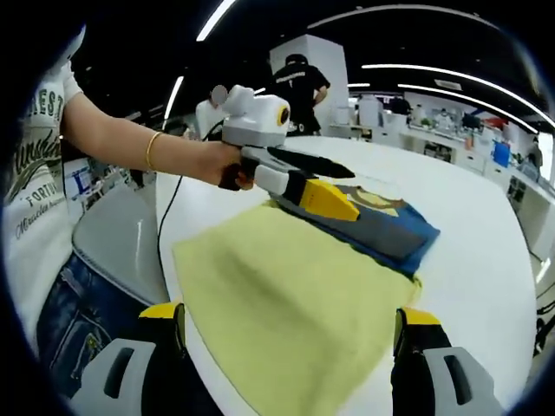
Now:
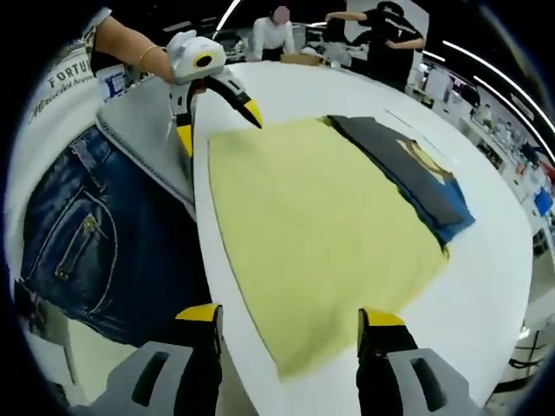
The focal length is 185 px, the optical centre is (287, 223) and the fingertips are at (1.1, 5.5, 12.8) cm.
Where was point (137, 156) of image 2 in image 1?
[114, 279]
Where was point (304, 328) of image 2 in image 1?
[294, 399]
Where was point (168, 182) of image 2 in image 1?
[148, 300]
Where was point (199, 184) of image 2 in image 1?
[174, 297]
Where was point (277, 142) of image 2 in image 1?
[231, 238]
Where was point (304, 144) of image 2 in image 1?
[255, 235]
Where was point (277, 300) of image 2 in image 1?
[263, 383]
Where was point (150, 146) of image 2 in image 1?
[124, 266]
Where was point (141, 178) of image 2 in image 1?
[124, 299]
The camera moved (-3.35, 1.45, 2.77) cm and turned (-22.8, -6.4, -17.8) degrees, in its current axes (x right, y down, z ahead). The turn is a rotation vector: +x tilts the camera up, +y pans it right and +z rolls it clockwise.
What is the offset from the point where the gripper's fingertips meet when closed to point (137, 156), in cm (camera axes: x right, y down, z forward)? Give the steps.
In image 1: (114, 279)
Lens distortion: too large to triangulate
Depth by eye ≈ 14.6 cm
Right of the camera ≈ -16.9 cm
Down from the camera ≈ -7.6 cm
From the fingertips = (right, down, depth) - fingertips = (-16.9, -7.6, 14.6) - (1.1, 5.5, 12.8) = (-18.0, -13.1, 1.8) cm
Between the fingers? no
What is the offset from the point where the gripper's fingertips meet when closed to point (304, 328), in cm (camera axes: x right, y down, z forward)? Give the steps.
In image 1: (294, 399)
Lens distortion: too large to triangulate
Depth by eye ≈ 13.3 cm
Right of the camera ≈ 1.4 cm
Down from the camera ≈ 8.7 cm
From the fingertips = (right, down, depth) - fingertips = (1.4, 8.7, 13.3) - (1.1, 5.5, 12.8) = (0.3, 3.2, 0.5) cm
Between the fingers? no
